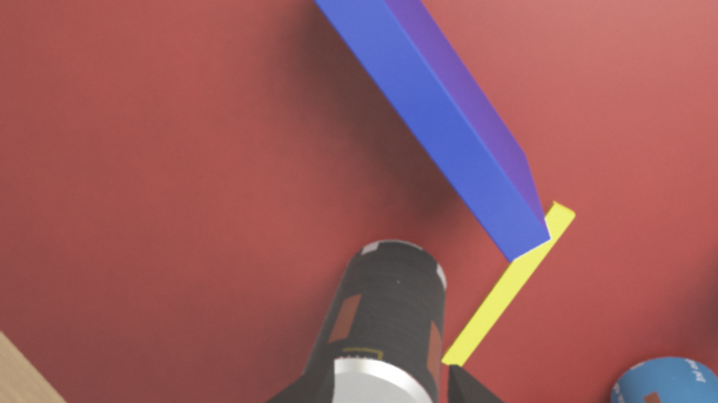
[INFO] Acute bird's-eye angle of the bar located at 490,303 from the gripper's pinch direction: 65 deg
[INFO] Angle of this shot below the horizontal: 65 deg
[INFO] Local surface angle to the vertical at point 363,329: 0 deg
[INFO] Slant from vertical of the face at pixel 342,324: 0 deg
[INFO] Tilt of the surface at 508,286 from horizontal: 0 deg
